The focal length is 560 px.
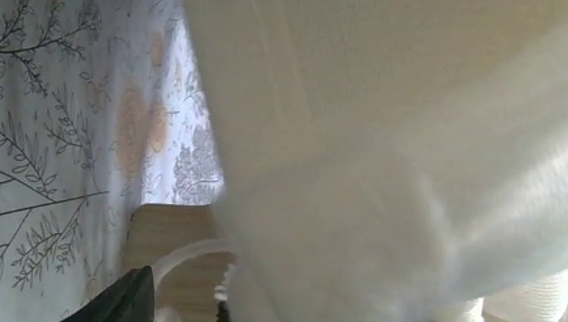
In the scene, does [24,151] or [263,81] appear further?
[24,151]

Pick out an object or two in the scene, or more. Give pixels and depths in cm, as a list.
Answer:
- ruffle [318,296]: 8.3 cm

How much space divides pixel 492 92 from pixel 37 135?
0.140 meters

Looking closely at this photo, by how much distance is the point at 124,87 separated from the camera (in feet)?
0.814

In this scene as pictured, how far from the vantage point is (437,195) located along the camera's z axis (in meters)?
0.082

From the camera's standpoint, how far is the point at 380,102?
0.276ft

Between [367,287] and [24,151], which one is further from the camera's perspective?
[24,151]

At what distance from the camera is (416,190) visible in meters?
0.082

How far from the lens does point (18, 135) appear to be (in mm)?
162

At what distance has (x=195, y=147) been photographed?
39.0 cm

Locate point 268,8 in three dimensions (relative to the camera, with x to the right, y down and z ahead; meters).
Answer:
(-0.002, -0.021, 0.081)

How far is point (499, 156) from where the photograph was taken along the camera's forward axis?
0.083m

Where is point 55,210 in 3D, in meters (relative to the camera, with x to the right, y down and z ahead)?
(-0.078, 0.017, 0.186)

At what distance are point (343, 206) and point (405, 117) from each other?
1.6 cm

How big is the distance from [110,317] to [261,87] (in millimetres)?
51

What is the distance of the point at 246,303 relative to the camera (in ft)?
0.289

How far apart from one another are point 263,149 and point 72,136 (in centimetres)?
13.5

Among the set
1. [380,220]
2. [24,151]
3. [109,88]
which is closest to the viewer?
[380,220]
